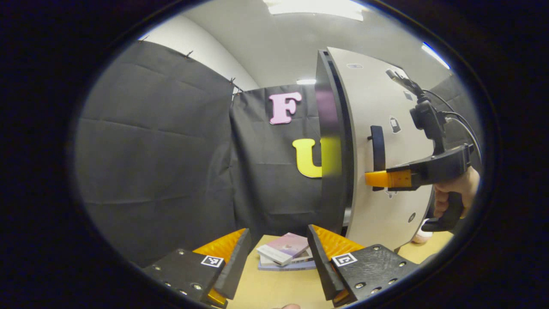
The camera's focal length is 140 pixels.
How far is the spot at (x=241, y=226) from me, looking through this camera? 58.2cm.
